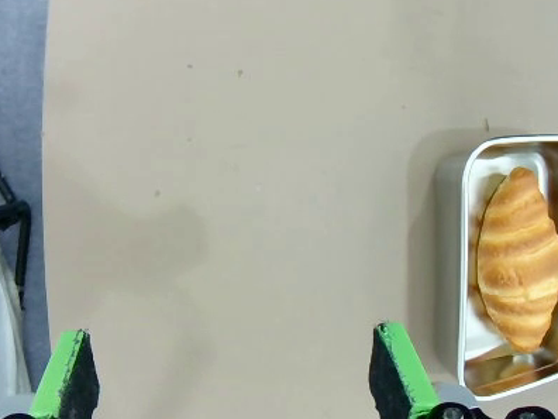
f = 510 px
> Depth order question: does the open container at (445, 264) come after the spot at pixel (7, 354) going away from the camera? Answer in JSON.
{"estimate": false}
